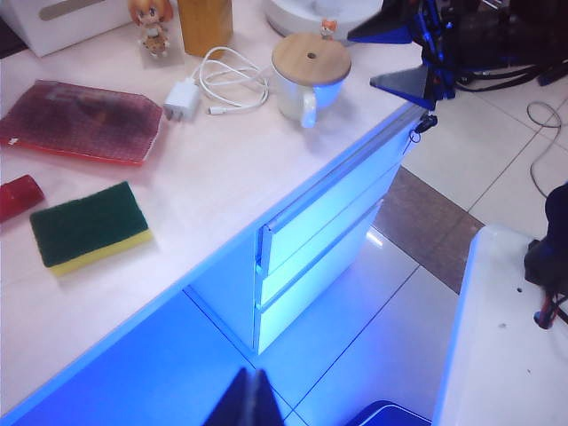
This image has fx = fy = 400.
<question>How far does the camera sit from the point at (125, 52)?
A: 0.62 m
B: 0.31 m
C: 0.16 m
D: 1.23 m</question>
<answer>A</answer>
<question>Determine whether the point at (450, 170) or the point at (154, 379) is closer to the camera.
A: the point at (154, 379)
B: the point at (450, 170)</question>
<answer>A</answer>
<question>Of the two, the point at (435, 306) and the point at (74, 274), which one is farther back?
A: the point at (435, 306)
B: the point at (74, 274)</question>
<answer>A</answer>
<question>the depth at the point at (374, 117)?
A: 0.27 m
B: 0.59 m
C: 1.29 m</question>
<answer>B</answer>
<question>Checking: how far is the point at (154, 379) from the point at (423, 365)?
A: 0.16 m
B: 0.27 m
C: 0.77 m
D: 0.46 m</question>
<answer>C</answer>
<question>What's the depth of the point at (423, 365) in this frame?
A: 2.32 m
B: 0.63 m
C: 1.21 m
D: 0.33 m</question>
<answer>C</answer>
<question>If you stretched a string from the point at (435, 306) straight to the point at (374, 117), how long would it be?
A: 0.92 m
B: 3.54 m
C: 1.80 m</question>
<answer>A</answer>
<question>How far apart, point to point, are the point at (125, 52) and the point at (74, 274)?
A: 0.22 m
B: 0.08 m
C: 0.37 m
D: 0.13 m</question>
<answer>C</answer>
